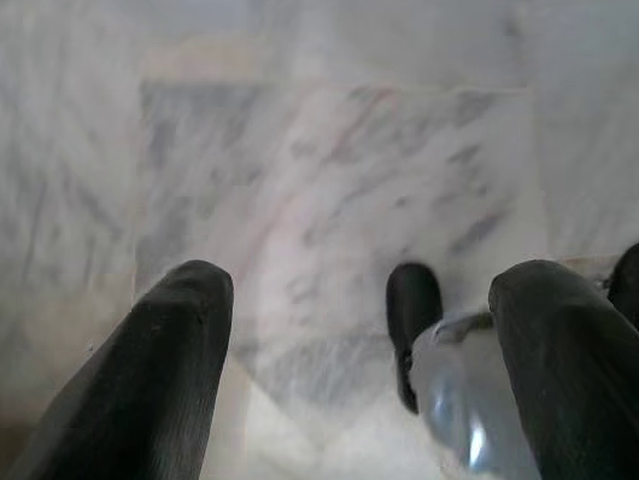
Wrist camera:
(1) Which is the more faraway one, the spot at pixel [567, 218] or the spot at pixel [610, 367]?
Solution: the spot at pixel [567, 218]
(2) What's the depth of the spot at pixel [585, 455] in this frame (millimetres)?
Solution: 65 millimeters
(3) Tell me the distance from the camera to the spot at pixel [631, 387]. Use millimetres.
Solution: 60 millimeters
